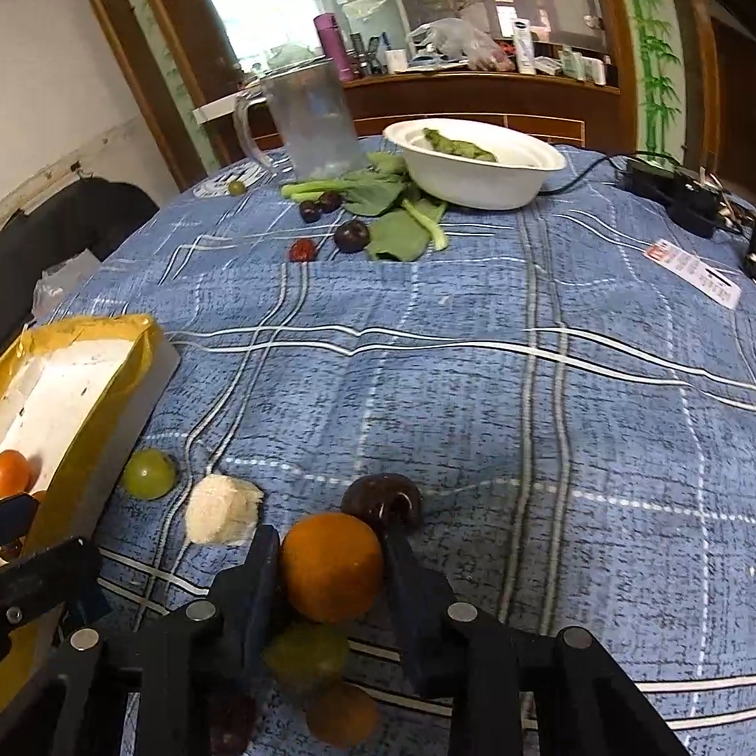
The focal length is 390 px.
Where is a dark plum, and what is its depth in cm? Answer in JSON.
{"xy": [383, 499], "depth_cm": 12.7}
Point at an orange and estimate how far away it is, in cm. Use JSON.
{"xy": [332, 566], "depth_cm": 10.1}
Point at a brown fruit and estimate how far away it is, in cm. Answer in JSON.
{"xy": [342, 715], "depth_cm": 9.1}
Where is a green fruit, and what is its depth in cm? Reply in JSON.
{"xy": [307, 655], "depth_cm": 10.3}
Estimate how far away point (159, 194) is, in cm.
129.2
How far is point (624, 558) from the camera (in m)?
0.105
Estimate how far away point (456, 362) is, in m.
0.171
